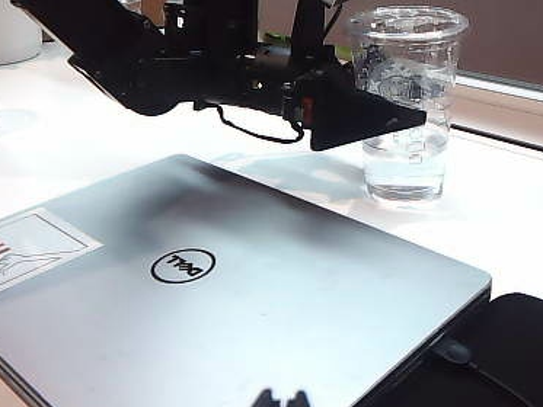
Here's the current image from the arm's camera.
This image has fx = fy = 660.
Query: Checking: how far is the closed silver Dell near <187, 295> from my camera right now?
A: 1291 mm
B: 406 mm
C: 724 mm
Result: B
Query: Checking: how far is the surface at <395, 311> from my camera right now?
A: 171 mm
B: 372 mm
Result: B
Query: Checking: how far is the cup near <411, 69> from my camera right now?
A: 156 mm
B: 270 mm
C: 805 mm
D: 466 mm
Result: D
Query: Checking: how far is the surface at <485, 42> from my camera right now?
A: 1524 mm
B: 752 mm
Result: B
